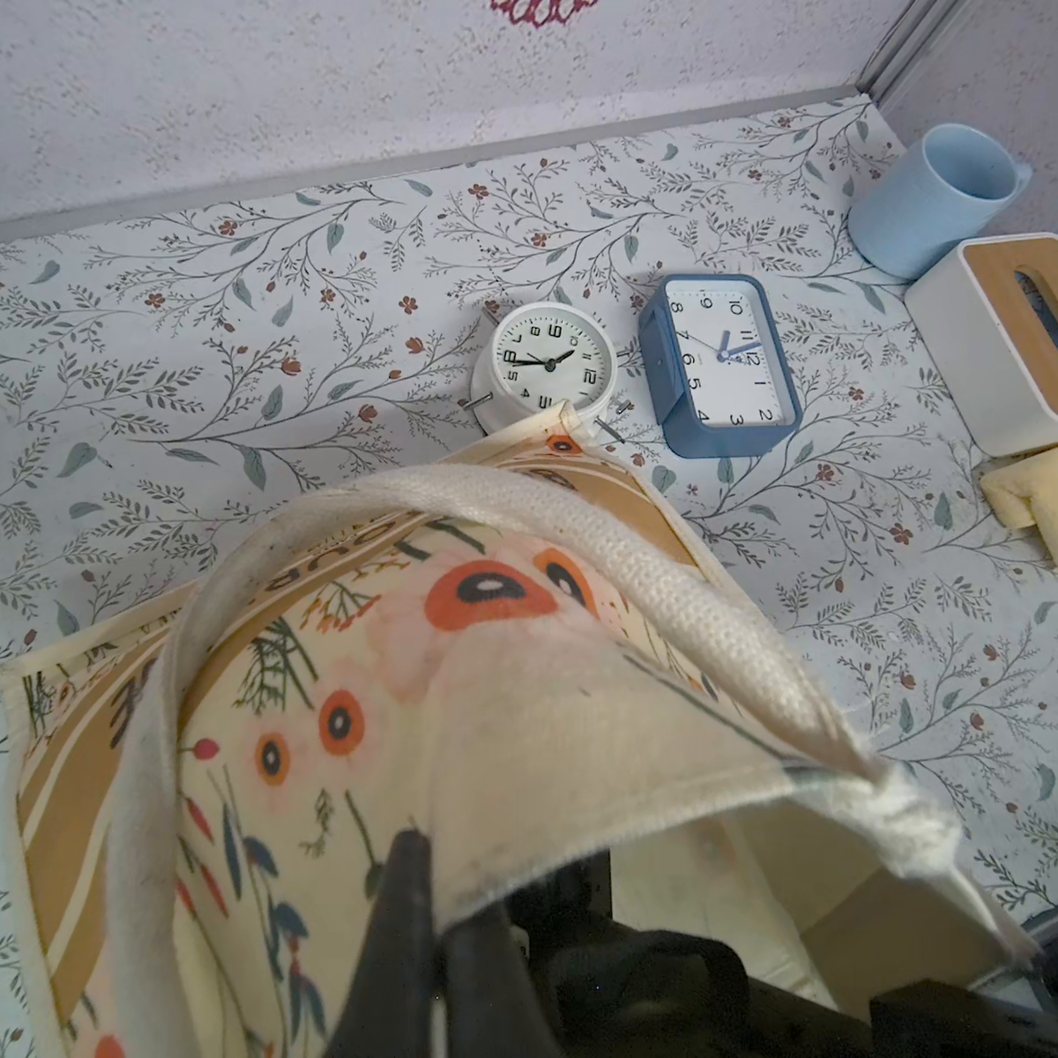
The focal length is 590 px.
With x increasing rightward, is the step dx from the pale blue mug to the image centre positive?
no
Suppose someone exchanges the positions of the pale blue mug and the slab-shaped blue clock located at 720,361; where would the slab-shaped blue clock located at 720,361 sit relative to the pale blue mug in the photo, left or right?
right
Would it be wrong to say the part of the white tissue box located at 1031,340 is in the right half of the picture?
no
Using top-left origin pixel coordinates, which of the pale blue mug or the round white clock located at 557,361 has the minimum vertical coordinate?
the pale blue mug
